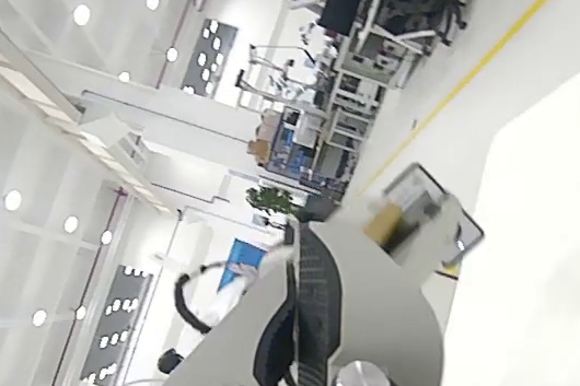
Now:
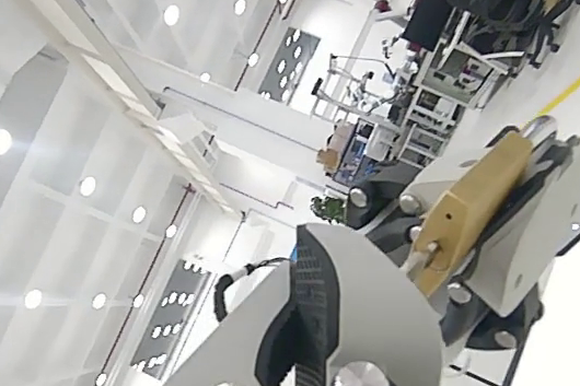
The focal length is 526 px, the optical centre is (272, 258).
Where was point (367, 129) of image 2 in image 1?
[294, 116]
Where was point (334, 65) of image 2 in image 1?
[254, 55]
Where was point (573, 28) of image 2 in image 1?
[478, 6]
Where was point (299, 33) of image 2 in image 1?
[216, 24]
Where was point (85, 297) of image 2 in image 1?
[24, 316]
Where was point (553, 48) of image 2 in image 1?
[461, 26]
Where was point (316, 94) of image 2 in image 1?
[240, 85]
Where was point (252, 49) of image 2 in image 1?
[169, 44]
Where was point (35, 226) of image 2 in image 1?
out of view
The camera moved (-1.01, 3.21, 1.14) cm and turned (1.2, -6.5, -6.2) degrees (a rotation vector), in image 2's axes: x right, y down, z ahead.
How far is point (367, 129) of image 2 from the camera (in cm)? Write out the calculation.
Same point in image 1: (294, 116)
Lens distortion: small
Without the rotation = (294, 116) rotated by (-1.2, 6.5, 6.2) degrees = (369, 132)
Disparity in y = 132 - 129 = 3 px, too small to triangulate
Depth by eye ≈ 674.3 cm
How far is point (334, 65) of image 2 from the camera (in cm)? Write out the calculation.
Same point in image 1: (254, 55)
Lens distortion: small
Without the rotation = (254, 55) rotated by (-1.2, 6.5, 6.2) degrees = (335, 69)
Disparity in y = 69 - 65 = 4 px, too small to triangulate
Depth by eye ≈ 706.2 cm
